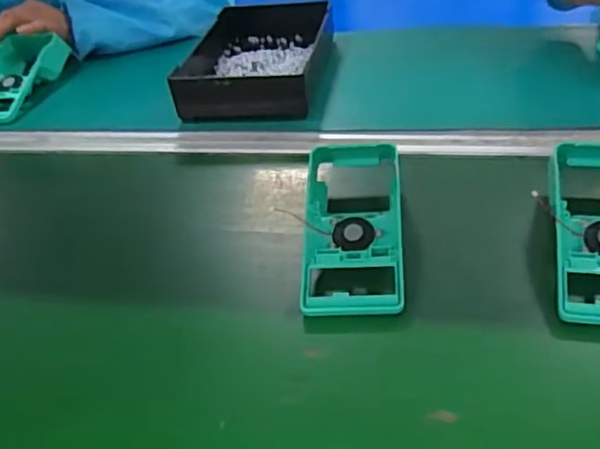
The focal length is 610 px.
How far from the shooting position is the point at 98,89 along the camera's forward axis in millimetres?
898

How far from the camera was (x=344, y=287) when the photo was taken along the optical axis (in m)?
0.499

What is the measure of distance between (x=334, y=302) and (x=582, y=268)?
189mm

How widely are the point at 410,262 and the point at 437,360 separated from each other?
8.2 centimetres

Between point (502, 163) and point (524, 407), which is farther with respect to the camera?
point (502, 163)

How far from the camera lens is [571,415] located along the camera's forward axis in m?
0.449

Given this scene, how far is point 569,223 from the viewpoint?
479 mm

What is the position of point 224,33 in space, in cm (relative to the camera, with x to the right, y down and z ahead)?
(-10.9, -27.7, 89.8)

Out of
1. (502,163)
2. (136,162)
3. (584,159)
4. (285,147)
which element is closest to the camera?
(584,159)

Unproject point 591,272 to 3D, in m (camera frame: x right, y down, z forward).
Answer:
(0.220, 0.036, 0.452)

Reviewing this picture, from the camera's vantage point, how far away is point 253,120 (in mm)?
726

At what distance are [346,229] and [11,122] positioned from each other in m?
0.506

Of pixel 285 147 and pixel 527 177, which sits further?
pixel 285 147

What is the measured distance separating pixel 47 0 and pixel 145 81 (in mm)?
198

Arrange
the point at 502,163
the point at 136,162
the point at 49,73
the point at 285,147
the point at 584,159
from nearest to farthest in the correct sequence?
1. the point at 584,159
2. the point at 502,163
3. the point at 285,147
4. the point at 49,73
5. the point at 136,162

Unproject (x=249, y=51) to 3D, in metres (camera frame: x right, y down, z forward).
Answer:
(-0.071, -0.244, 0.874)

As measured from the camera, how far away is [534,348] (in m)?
0.453

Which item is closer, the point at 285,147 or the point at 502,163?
the point at 502,163

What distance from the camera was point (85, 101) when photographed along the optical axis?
34.33 inches

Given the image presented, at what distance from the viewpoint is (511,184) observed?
616mm

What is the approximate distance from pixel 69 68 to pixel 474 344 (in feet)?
2.362

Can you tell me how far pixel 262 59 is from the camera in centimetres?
84.4
